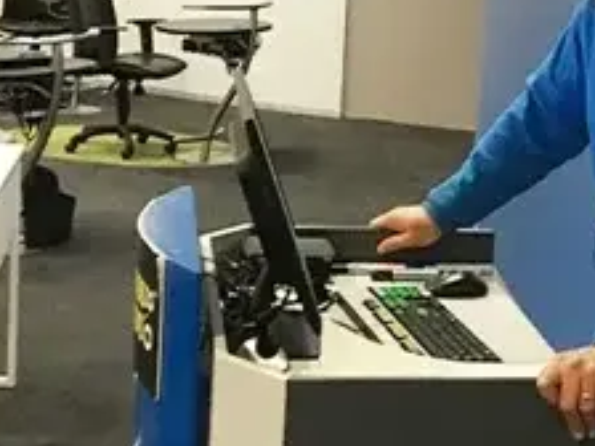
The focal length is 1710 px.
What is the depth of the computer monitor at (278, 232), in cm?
208.2
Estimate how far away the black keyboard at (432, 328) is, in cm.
228.7
